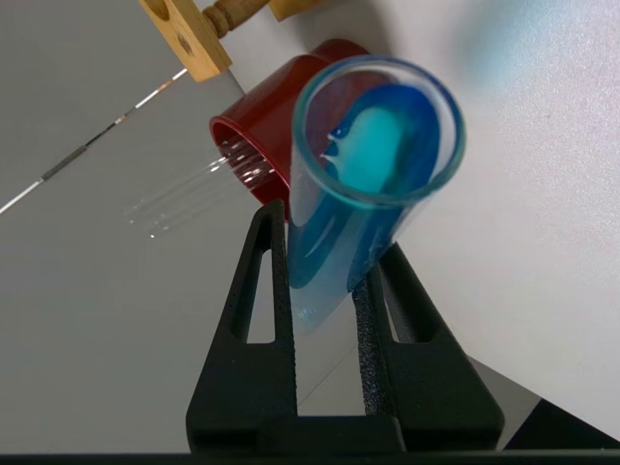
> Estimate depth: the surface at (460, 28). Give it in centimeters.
about 18.6 cm
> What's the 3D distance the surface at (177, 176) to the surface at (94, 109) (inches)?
about 3.7 in
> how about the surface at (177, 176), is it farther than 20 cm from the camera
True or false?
true
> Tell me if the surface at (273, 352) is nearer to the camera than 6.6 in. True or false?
true
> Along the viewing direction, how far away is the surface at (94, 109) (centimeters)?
about 35.3 cm
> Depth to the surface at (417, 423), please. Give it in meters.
about 0.068 m
